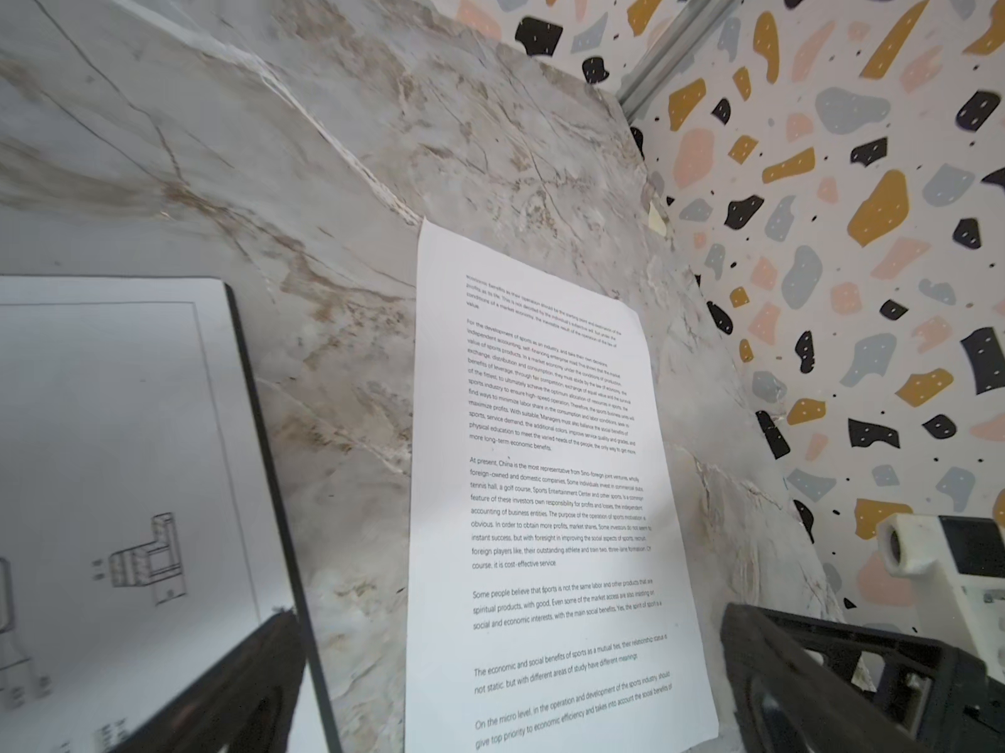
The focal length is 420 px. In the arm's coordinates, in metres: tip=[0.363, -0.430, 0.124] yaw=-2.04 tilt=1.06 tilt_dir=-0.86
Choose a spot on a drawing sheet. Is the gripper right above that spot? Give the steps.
Drawing sheet: at (105, 568)
Going straight down, the gripper lands at: (362, 635)
Error right in the picture ≈ -0.087 m
Error up in the picture ≈ 0.019 m
Picture right, in the arm's axes = (cos(yaw), sin(yaw)) = (cos(-2.04), sin(-2.04)) = (-0.452, -0.892)
Picture up, in the arm's axes = (-sin(yaw), cos(yaw)) = (0.892, -0.452)
Move = error right × picture right + error up × picture up = -0.087 × (-0.452, -0.892) + 0.019 × (0.892, -0.452) = (0.056, 0.069) m
Target = tip + move = (0.363, -0.430) + (0.056, 0.069) = (0.419, -0.361) m
Length of the move = √(0.056² + 0.069²) = 0.089 m
Lined up (within 0.02 m)? 0.089 ≥ 0.02, so no
